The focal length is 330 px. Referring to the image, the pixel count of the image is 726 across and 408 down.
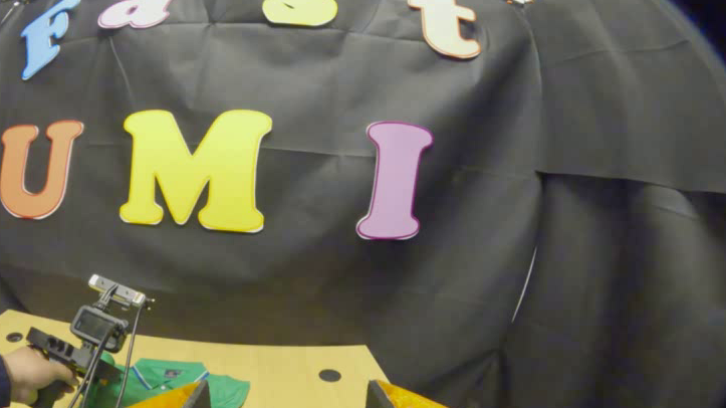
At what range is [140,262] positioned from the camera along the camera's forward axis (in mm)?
622

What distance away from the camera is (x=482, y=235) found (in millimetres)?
832

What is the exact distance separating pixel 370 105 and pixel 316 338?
0.71 m

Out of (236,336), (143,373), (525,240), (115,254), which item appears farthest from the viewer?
(525,240)

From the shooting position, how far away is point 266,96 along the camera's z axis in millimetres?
712

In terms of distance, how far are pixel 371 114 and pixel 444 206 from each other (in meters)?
0.32

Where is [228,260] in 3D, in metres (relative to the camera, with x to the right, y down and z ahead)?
(-0.311, 0.147, 0.688)

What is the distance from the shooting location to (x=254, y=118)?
2.303 ft

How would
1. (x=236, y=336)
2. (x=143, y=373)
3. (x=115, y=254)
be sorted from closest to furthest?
(x=143, y=373) < (x=115, y=254) < (x=236, y=336)

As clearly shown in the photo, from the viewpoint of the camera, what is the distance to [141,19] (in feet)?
1.97

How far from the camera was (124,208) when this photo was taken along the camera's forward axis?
0.61 meters

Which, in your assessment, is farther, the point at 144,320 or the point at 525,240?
the point at 525,240

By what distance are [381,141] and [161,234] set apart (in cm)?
58.4

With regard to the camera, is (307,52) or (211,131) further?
(307,52)

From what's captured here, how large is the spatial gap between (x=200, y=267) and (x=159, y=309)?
0.584 ft

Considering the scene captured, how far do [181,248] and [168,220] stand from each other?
0.273 feet

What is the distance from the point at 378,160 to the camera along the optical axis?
76.7 centimetres

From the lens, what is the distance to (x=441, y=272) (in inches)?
32.71

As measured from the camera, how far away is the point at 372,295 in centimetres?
81.1

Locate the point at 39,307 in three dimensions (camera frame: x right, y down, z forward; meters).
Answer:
(-0.894, 0.300, 0.509)

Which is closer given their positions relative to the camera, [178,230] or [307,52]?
[178,230]

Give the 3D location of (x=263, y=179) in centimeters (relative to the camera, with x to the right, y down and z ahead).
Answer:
(-22.4, -6.7, 70.9)

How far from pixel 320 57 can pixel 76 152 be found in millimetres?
684
